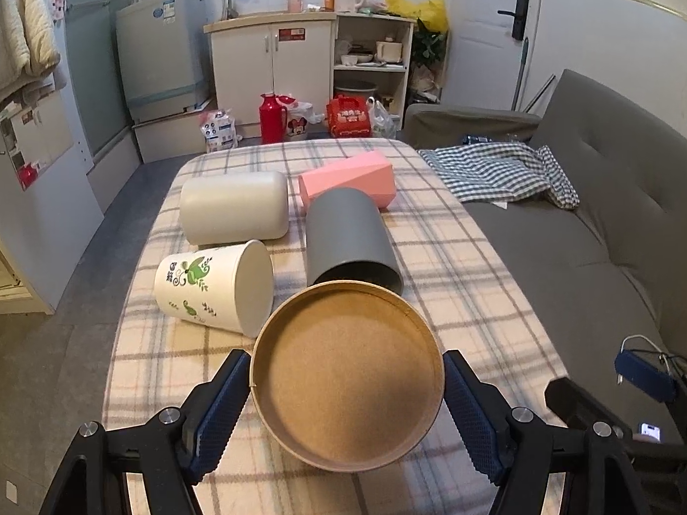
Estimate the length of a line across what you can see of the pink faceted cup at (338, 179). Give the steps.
Physical span ≈ 10.4 cm
Endpoints: (298, 179), (394, 179)
Span in the image = 394 - 298 = 96 px
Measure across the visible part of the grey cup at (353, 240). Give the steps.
Physical span ≈ 6.5 cm
Endpoints: (306, 240), (390, 240)
Span in the image = 390 - 306 = 84 px
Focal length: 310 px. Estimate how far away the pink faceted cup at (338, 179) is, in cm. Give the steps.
Distance from the camera = focal length × physical span / span in the image = 310 × 10.4 / 96 = 33.6 cm
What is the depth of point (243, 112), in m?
1.606
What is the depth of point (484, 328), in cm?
24.7
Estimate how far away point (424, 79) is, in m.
1.815
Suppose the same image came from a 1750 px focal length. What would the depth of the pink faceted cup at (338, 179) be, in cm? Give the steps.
Distance from the camera = focal length × physical span / span in the image = 1750 × 10.4 / 96 = 189.6 cm
